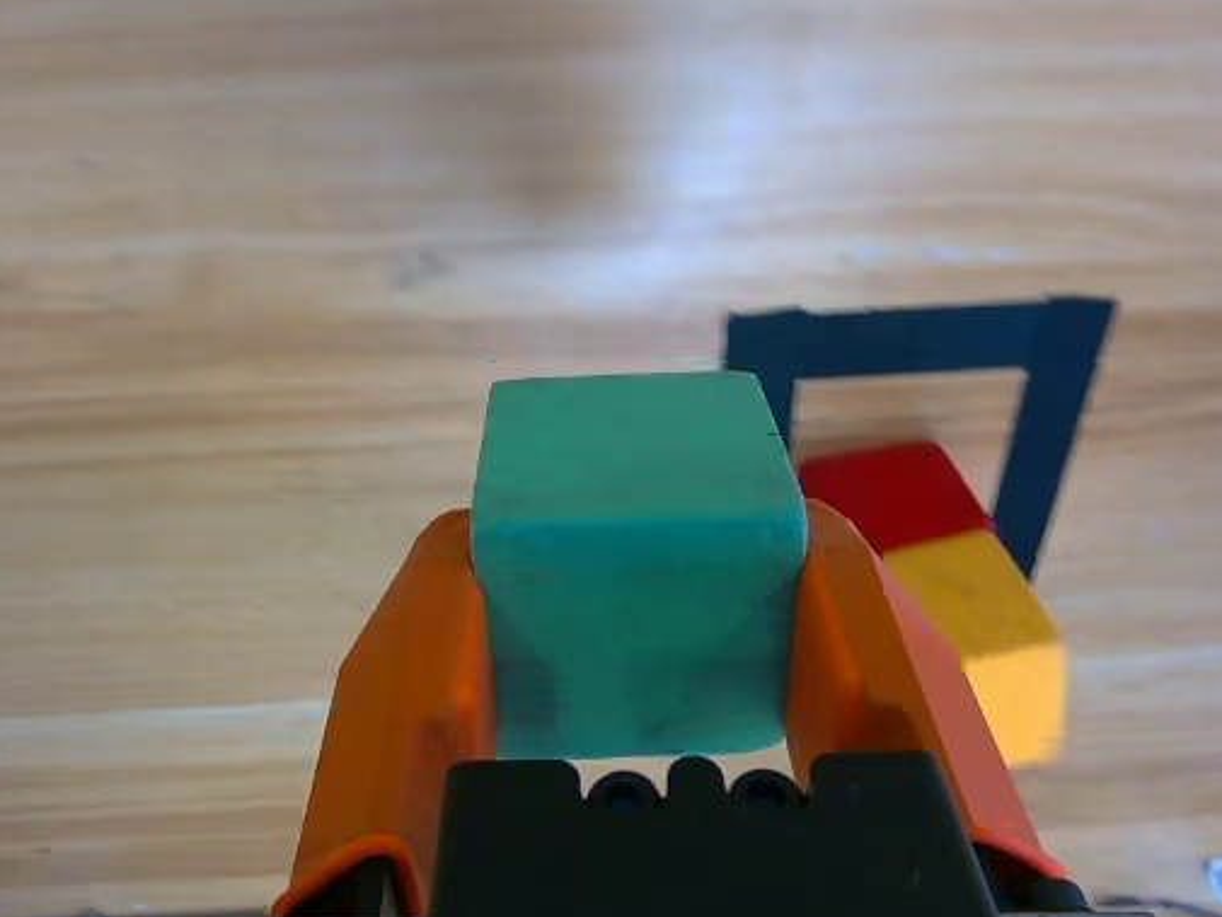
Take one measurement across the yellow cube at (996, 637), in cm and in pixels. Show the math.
Physical size ≈ 5.4 cm
Endpoints: (937, 540), (1061, 742)
Apparent size = sqrt((1061 - 937)^2 + (742 - 540)^2) = 237 px
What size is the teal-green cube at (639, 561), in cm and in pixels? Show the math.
Physical size ≈ 5.4 cm
Endpoints: (634, 375), (646, 752)
Apparent size = sqrt((646 - 634)^2 + (752 - 375)^2) = 377 px
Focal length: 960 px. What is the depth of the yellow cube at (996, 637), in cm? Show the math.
Distance = focal length * physical size / apparent size = 960 * 5.4 / 237 = 21.9 cm
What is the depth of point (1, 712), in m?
0.31
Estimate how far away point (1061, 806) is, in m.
0.36
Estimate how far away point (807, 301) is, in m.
0.24
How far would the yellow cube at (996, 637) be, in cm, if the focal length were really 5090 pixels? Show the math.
Distance = focal length * physical size / apparent size = 5090 * 5.4 / 237 = 116.0 cm
